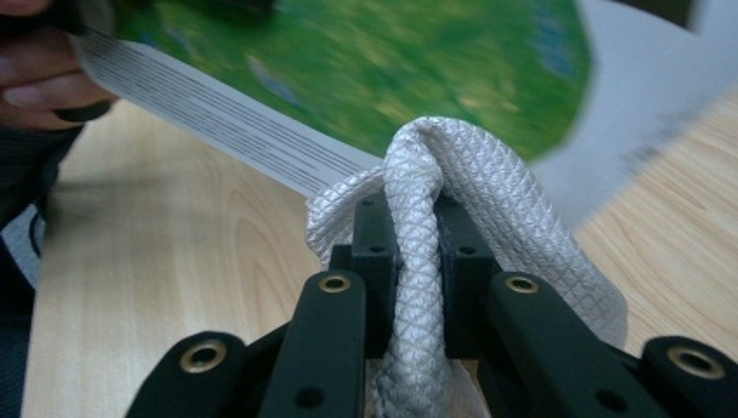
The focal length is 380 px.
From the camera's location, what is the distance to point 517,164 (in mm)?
93

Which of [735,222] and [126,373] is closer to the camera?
[126,373]

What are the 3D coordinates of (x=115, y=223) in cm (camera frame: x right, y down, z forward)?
(-17.1, 1.0, 25.4)

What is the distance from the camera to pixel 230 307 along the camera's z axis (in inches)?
8.43

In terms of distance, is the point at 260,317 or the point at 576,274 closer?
the point at 576,274

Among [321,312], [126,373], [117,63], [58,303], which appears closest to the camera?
[321,312]

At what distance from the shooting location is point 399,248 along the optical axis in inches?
3.42

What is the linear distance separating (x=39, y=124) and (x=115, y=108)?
8.52 inches

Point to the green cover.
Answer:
(366,60)

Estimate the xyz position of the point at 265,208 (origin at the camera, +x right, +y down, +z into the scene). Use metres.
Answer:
(-0.071, 0.000, 0.262)

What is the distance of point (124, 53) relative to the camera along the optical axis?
12.1cm

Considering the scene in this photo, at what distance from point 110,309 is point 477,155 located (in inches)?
8.81

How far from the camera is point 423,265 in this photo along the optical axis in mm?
83

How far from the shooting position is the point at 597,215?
25.0cm

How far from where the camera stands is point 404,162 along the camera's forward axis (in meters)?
0.096

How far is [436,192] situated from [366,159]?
24mm

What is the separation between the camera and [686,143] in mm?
293

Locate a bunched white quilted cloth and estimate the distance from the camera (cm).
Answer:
[418, 253], 8.5 cm

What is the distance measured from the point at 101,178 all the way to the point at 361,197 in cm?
26.3
